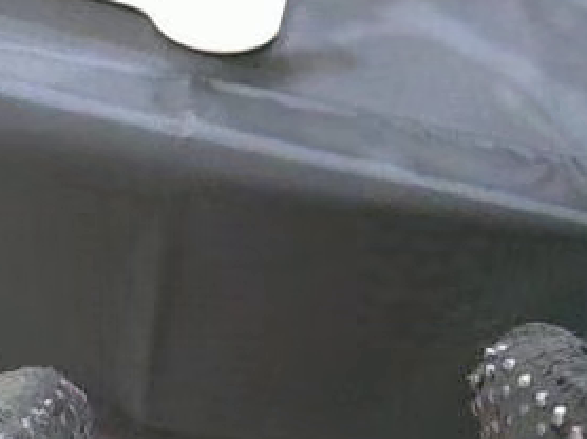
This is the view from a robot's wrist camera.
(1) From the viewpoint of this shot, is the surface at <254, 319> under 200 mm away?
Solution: Nope.
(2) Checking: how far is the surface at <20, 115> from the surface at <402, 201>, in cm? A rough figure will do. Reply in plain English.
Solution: distance from the surface at <20, 115> to the surface at <402, 201> is roughly 15 cm
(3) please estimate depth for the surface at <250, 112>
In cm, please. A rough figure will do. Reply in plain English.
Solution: The z-distance from the camera to the surface at <250, 112> is 32 cm.
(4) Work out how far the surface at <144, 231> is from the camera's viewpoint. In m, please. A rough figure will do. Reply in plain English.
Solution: The surface at <144, 231> sits 0.34 m from the camera.
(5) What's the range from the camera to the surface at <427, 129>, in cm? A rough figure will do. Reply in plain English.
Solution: In camera coordinates, the surface at <427, 129> has a depth of 33 cm.
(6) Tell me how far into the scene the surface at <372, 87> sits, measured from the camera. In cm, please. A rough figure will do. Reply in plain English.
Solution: The surface at <372, 87> lies at roughly 34 cm from the camera.
